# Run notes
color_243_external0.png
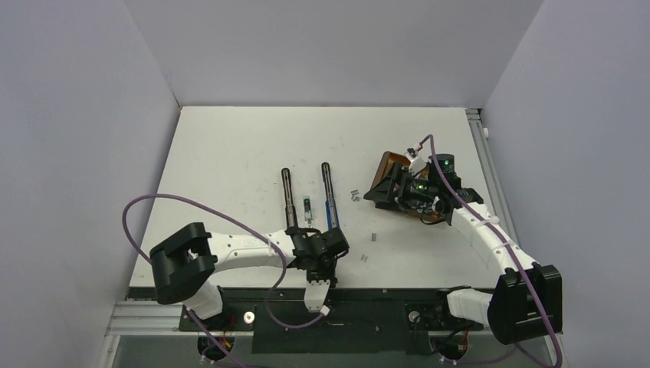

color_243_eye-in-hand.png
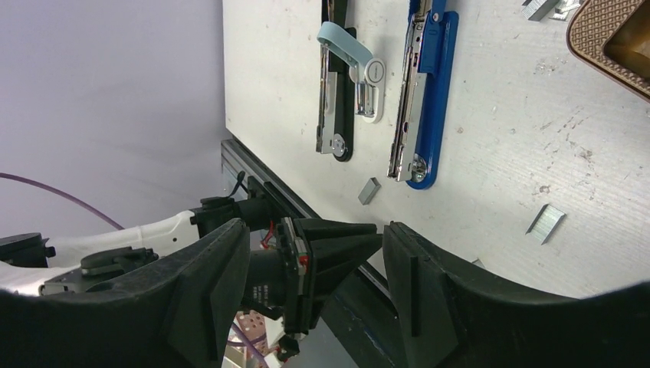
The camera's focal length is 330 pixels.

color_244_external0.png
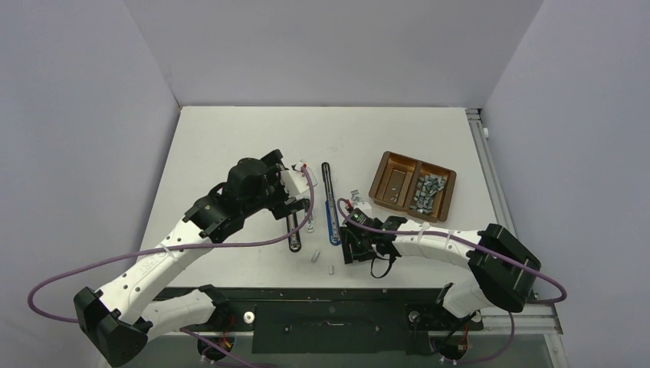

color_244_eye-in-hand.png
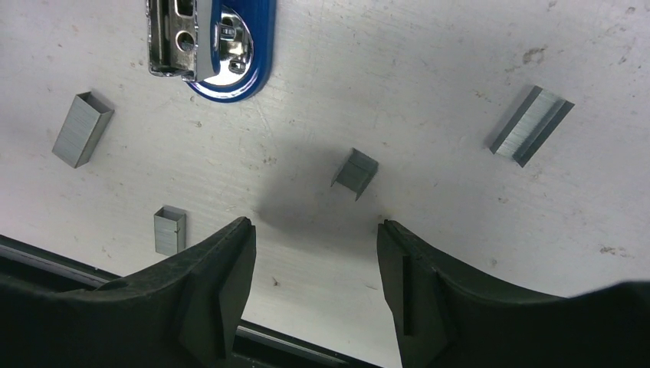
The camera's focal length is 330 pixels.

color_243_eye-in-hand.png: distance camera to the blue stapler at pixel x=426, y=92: 28.5 centimeters.
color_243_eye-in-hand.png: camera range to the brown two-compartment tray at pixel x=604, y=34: 15.0 centimeters.
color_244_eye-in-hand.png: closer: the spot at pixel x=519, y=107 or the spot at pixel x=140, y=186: The spot at pixel x=519, y=107.
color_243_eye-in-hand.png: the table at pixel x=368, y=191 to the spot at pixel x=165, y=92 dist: 56.8 centimeters.
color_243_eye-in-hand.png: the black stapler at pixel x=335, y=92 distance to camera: 38.1 centimeters.
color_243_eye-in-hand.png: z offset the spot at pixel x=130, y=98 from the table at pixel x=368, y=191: 31.6 centimeters.
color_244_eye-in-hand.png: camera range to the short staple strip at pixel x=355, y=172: 14.0 centimeters.
